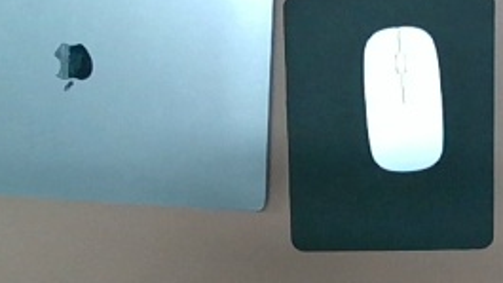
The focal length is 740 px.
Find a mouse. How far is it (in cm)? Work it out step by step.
Position in the image: (403, 94)
Edge pixels: (398, 26), (408, 172)
Size in the image = √((408 − 398)² + (172 − 26)²) = 146 px
Actual size ≈ 11.5 cm
Distance = focal length × actual size ÷ size in the image = 740 × 11.5 ÷ 146 = 58.3 cm
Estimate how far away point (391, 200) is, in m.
0.59
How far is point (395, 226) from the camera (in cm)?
59.3
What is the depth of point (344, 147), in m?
0.58
